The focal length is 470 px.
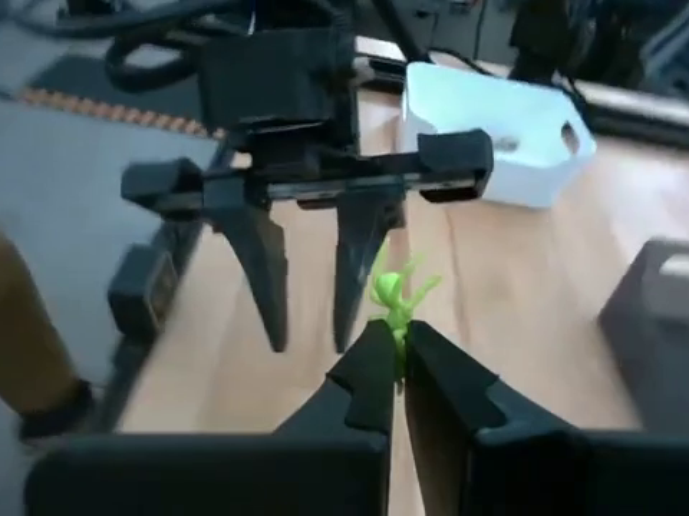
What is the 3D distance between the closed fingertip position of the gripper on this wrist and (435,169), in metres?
0.128

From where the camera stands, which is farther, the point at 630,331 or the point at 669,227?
the point at 669,227

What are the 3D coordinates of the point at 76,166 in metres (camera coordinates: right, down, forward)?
(-0.981, -0.334, 1.707)

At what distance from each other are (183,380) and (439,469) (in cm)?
28.2

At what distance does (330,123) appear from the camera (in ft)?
0.704

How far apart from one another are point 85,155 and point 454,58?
1551 millimetres

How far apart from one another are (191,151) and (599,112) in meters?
1.560

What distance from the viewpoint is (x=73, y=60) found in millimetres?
2218

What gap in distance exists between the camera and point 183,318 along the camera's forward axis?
13.77 inches

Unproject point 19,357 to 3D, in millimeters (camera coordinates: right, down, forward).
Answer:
(-512, 157, 730)

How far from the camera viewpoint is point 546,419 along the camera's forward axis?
6.1 cm

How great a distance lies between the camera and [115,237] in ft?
4.894

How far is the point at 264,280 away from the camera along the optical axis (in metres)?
0.244

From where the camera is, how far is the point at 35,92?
6.554ft

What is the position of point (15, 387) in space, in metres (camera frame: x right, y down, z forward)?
(-0.551, 0.217, 0.774)

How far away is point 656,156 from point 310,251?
0.544 m

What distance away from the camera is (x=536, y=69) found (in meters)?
0.623

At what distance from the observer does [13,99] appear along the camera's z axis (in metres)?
1.935

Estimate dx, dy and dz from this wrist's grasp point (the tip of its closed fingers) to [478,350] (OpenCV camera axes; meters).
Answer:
(0.098, 0.055, 0.268)

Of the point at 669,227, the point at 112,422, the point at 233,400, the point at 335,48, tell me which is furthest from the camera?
the point at 669,227

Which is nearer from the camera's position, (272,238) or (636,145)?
(272,238)

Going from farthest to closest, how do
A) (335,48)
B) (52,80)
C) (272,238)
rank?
1. (52,80)
2. (272,238)
3. (335,48)

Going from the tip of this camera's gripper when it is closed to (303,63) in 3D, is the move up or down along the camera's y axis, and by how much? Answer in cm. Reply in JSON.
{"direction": "up", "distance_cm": 9.5}

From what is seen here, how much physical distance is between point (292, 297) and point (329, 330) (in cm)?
4.2

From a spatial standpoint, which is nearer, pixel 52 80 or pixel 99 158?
pixel 99 158

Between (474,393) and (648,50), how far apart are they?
2.942m

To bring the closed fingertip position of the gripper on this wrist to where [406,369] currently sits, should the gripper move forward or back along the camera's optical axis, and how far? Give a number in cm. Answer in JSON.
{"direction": "back", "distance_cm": 1.8}
